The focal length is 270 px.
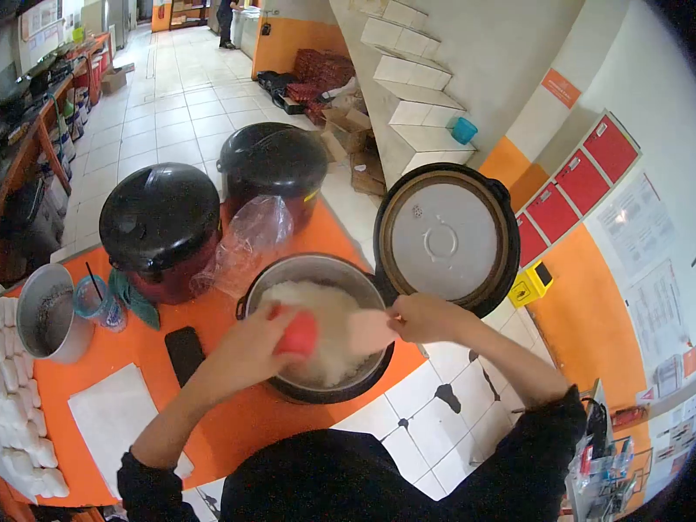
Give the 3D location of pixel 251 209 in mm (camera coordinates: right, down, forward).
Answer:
(-197, -107, 516)

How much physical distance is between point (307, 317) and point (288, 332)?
0.150 ft

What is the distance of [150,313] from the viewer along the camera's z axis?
472mm

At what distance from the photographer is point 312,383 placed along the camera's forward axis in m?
0.386

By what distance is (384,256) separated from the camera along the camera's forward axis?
493 mm

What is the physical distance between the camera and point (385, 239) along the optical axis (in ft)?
1.617

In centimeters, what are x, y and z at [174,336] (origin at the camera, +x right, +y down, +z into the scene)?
(-38.1, 17.0, 48.4)

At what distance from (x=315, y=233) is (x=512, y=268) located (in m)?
0.532

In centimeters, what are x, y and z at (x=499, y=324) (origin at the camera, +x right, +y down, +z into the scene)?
(158.2, 65.1, 240.7)

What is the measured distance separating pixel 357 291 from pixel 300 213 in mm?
245

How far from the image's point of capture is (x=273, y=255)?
54.3cm

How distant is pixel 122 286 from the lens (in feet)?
1.442

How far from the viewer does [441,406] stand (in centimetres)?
146.8

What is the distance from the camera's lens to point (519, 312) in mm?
2160

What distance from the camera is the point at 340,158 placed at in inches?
86.07

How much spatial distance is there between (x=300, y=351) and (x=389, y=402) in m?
1.268
